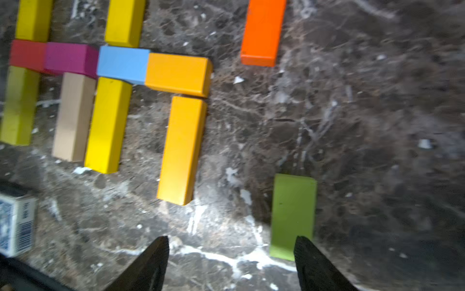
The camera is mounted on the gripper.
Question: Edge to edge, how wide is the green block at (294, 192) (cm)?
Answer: 3.1 centimeters

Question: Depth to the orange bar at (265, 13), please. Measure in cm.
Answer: 13.2 centimeters

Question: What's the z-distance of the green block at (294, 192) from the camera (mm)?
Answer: 126 millimeters

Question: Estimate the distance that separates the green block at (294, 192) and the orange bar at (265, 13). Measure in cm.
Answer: 13.5 centimeters

